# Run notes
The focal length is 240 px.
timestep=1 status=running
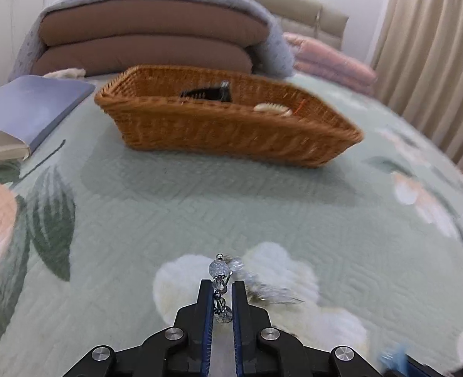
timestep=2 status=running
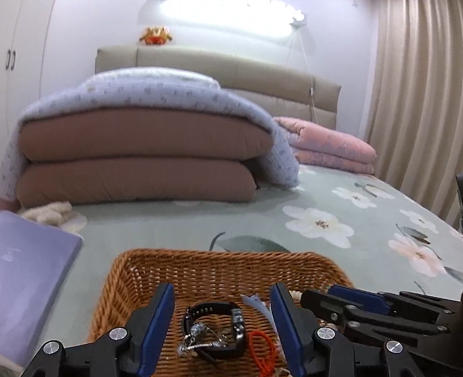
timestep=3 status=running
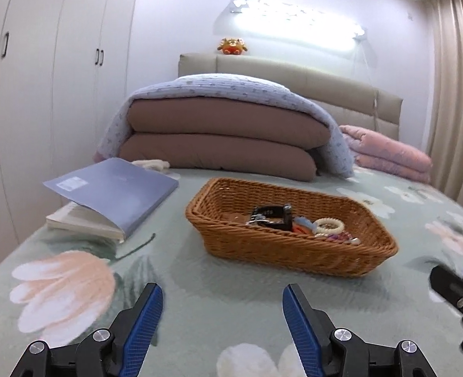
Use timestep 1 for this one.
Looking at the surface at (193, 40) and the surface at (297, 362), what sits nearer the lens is the surface at (297, 362).
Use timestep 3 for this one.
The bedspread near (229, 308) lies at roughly nine inches from the camera.
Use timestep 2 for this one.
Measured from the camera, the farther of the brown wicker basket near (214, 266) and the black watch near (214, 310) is the brown wicker basket.
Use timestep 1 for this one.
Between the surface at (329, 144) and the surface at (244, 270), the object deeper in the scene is the surface at (329, 144).
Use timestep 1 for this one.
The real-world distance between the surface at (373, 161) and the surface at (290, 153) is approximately eight inches.
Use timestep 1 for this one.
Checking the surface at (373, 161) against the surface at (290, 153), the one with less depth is the surface at (290, 153).
